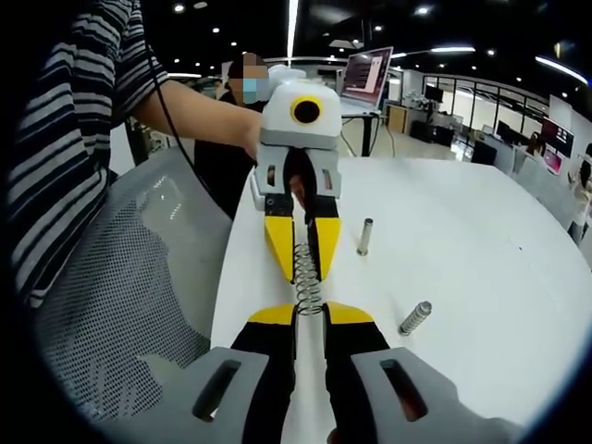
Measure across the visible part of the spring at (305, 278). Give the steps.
Physical span ≈ 1.6 cm
Endpoints: (294, 280), (317, 278)
Span in the image = √((317 - 294)² + (280 - 278)²) = 23 px
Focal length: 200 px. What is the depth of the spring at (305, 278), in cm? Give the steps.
Distance = focal length · physical span / span in the image = 200 · 1.6 / 23 = 13.9 cm
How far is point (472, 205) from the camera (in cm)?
36.6
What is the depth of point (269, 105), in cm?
15.1
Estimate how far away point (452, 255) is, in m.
0.249
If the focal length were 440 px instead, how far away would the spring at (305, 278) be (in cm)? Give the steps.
Distance = focal length · physical span / span in the image = 440 · 1.6 / 23 = 30.6 cm
